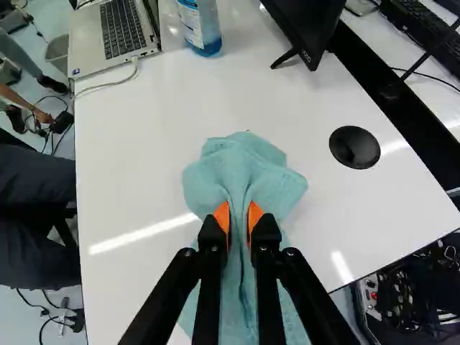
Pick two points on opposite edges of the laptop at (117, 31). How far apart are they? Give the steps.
Real size ≈ 22.3 cm
Edges: (68, 45), (151, 23)
Size in pixels = √((151 − 68)² + (45 − 23)²) = 86 px
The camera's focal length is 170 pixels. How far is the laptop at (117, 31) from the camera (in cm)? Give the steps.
Depth = focal length × real size / size in pixels = 170 × 22.3 / 86 = 44.1 cm
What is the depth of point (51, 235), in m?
1.032
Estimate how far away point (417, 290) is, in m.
0.697
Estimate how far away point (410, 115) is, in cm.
33.3
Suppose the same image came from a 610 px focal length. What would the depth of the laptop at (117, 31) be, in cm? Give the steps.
Depth = focal length × real size / size in pixels = 610 × 22.3 / 86 = 158.2 cm
